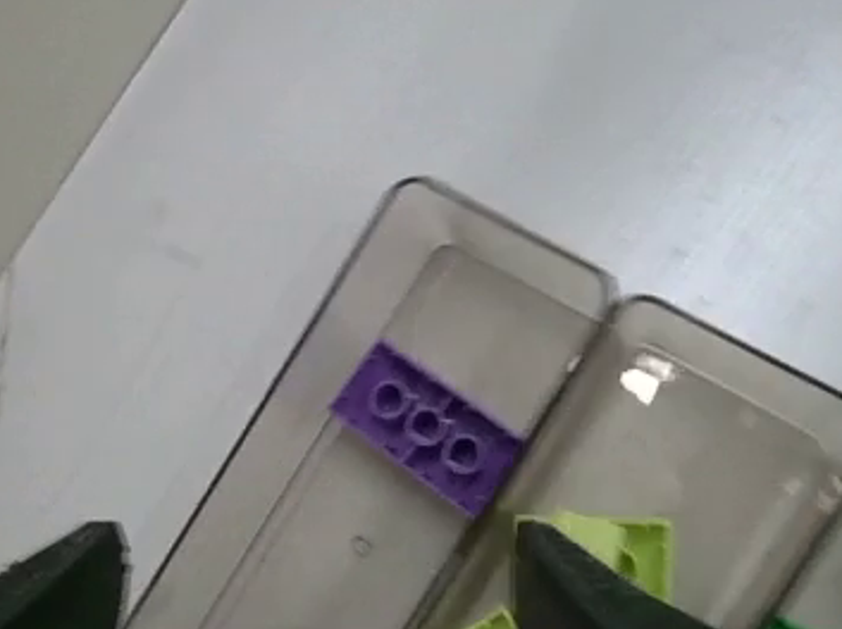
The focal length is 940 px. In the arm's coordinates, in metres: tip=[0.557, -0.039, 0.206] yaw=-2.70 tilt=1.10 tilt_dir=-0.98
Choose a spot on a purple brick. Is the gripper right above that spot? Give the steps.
Purple brick: pixel (397, 403)
Going straight down, the gripper lands at: (479, 583)
Error right in the picture ~ -0.025 m
Error up in the picture ~ 0.060 m
Picture right, in the arm's axes = (cos(yaw), sin(yaw)) = (cos(-2.70), sin(-2.70)) = (-0.904, -0.427)
Picture up, in the arm's axes = (-sin(yaw), cos(yaw)) = (0.427, -0.904)
Move = error right * picture right + error up * picture up = -0.025 * (-0.904, -0.427) + 0.060 * (0.427, -0.904) = (0.048, -0.044) m
Target = tip + move = (0.557, -0.039) + (0.048, -0.044) = (0.605, -0.083) m
Length of the move = sqrt(0.048**2 + (-0.044)**2) = 0.065 m
Lined up (within 0.02 m)? 0.065 >= 0.02, so no
